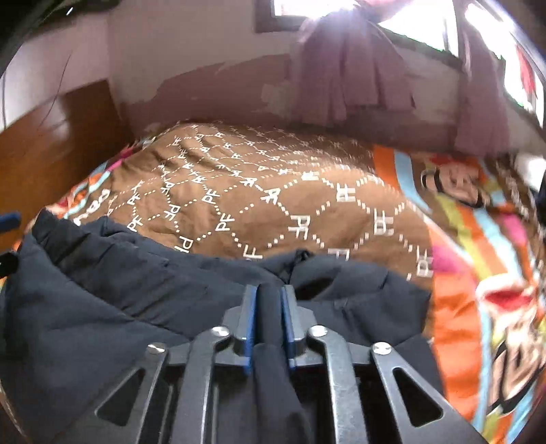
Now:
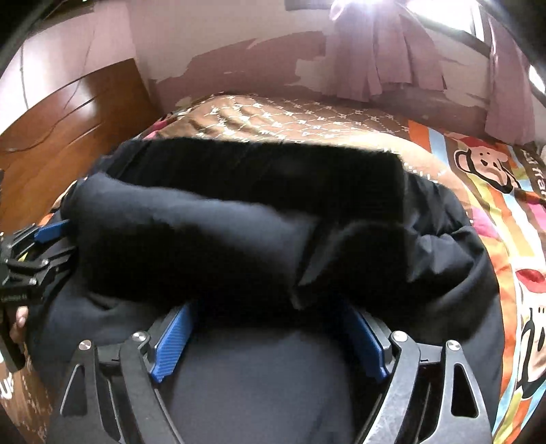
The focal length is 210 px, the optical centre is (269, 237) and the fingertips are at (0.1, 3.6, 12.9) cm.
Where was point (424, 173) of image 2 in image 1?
[378, 210]
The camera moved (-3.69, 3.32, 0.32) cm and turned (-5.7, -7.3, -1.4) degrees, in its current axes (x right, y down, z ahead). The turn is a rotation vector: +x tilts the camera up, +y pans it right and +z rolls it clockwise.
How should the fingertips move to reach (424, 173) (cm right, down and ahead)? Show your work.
Same point in image 1: (378, 210)
Lens distortion: too large to triangulate
Depth by eye ~ 21.3 cm
Right of the camera ~ 20.4 cm
Down from the camera ~ -8.5 cm
From the fingertips = (right, down, depth) - fingertips = (20.4, -8.5, 21.3) - (0.1, 3.6, 12.9) = (20.3, -12.1, 8.4) cm
Is that point where the fingertips would close? no
